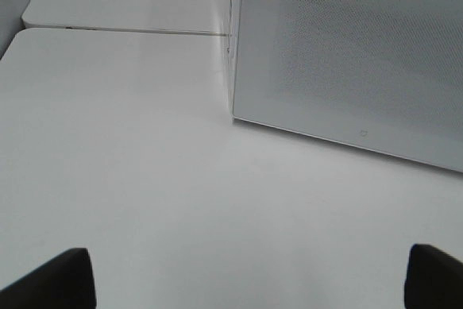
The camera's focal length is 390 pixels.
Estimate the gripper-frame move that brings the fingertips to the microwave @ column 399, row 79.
right by 6.5 in, up by 0.6 in, forward by 13.1 in
